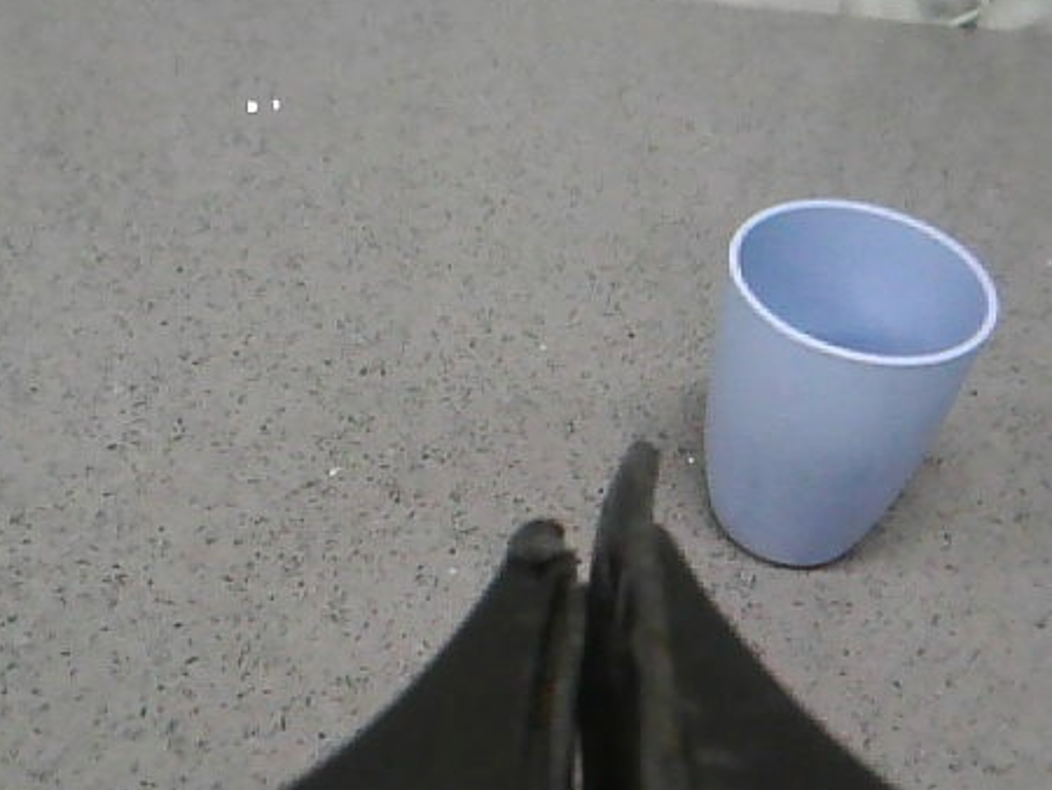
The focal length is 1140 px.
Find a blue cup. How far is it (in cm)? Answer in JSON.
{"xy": [861, 312], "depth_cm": 38.1}
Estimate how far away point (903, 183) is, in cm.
58.3
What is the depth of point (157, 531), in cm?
36.5
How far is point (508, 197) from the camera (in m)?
0.532
